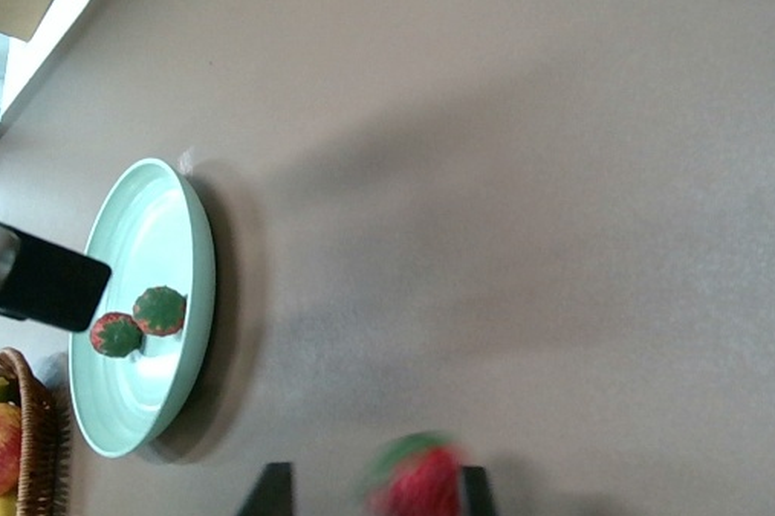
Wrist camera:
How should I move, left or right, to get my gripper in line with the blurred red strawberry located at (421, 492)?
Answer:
right
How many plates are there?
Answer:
One
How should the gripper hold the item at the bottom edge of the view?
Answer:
Grip it gently around its sides so it isn't squashed or dropped.
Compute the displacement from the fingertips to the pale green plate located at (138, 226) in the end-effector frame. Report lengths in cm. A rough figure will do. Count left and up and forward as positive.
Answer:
(19, 7, 29)
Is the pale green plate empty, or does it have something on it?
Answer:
It has something on it
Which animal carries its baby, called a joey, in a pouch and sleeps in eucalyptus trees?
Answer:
A koala
